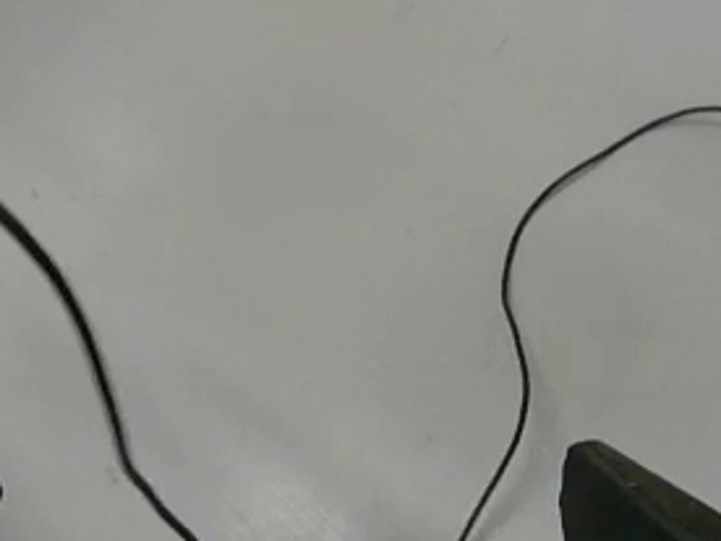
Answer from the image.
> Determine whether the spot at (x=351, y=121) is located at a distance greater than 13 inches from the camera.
Yes.
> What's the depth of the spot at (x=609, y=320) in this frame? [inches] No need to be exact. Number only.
17
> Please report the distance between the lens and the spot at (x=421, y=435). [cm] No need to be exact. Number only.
43
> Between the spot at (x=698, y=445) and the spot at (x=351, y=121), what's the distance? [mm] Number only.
243
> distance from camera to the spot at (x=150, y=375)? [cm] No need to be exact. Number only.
48
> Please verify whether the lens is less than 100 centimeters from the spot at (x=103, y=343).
Yes.
